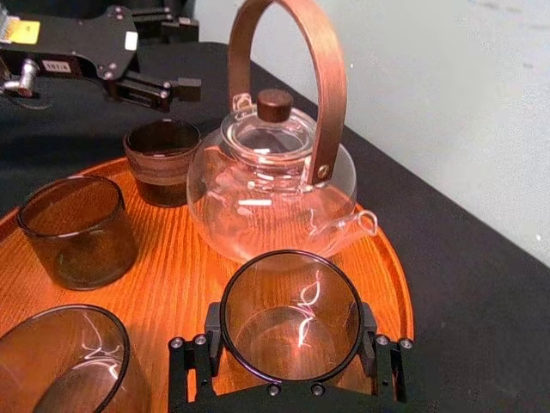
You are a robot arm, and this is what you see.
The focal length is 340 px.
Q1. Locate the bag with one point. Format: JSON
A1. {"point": null}

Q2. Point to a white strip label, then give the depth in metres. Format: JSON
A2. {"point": [56, 66], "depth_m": 0.27}

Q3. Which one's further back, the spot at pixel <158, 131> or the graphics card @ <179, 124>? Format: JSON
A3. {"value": null}

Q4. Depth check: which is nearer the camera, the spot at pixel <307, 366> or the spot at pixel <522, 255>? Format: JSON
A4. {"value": "spot at pixel <307, 366>"}

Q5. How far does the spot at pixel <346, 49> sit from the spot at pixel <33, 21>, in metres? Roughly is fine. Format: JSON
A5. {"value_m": 0.35}

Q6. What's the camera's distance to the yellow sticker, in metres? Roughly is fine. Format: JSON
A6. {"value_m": 0.26}

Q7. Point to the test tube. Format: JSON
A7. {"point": null}

